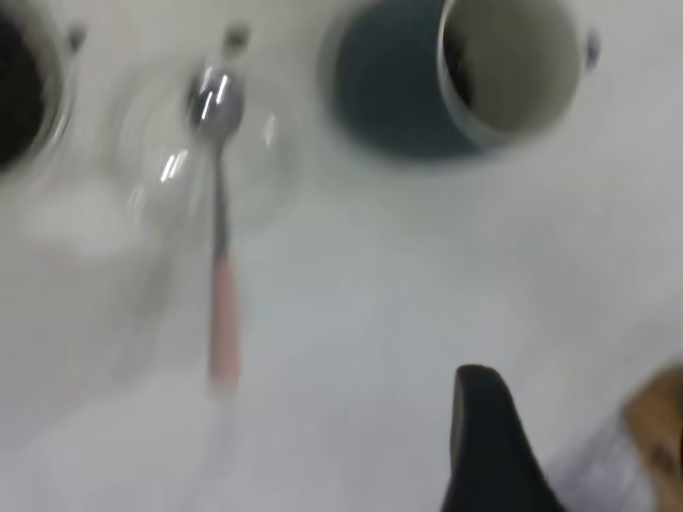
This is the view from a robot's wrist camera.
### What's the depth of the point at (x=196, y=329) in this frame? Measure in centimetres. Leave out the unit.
32.0

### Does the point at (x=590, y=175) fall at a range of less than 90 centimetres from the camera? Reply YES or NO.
YES

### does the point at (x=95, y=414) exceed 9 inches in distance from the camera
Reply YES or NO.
YES

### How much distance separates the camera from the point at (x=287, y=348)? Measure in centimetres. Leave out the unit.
34.4

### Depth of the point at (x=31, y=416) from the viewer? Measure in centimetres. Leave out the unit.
29.1

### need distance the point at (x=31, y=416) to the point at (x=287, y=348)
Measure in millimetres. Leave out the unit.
122

